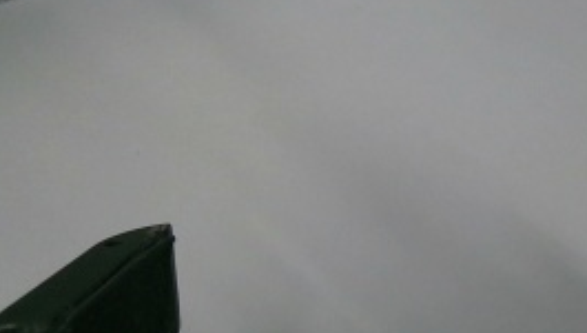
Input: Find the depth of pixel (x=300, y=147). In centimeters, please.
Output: 19.0 cm
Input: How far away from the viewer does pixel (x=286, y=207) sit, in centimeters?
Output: 17.3 cm
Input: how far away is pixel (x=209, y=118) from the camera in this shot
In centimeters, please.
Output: 20.9 cm
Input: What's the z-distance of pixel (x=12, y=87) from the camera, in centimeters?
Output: 24.5 cm
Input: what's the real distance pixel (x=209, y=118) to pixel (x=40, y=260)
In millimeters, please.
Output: 81 mm
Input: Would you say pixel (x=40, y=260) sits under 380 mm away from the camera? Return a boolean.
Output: true
